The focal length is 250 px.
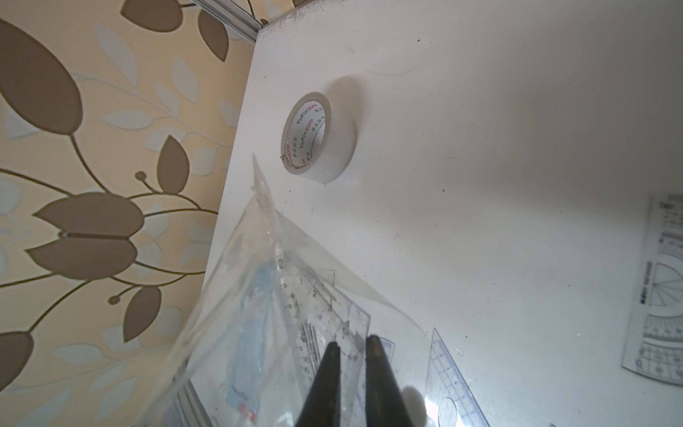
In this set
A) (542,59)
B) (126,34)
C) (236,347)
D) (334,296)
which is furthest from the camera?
(126,34)

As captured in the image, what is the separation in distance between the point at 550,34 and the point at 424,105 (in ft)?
0.34

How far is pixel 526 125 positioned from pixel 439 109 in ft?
0.25

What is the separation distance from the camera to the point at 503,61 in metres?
0.21

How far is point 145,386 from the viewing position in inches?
23.09

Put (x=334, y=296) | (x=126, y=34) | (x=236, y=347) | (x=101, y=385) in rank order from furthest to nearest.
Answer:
(x=101, y=385) → (x=126, y=34) → (x=236, y=347) → (x=334, y=296)

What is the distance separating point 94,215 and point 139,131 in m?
0.16

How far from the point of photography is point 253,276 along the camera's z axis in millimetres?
430

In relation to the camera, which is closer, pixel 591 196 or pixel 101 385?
pixel 591 196

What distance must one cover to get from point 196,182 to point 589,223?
0.65m

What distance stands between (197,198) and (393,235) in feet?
1.68

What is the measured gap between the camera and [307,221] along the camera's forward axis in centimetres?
35.5

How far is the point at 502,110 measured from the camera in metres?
0.21

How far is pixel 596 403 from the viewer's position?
0.496ft

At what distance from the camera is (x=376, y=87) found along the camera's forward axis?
0.30 m

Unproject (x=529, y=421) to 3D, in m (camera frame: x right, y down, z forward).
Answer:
(0.129, 0.133, 0.171)

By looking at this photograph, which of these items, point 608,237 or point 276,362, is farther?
point 276,362

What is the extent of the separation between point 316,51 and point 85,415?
77.8cm

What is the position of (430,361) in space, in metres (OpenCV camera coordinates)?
(0.078, 0.120, 0.220)

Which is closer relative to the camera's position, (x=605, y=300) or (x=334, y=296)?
(x=605, y=300)

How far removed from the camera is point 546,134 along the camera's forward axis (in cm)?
18.4

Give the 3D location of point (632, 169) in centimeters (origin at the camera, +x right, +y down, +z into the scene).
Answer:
(18.1, -2.5, 15.3)

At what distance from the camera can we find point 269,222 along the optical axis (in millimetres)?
418
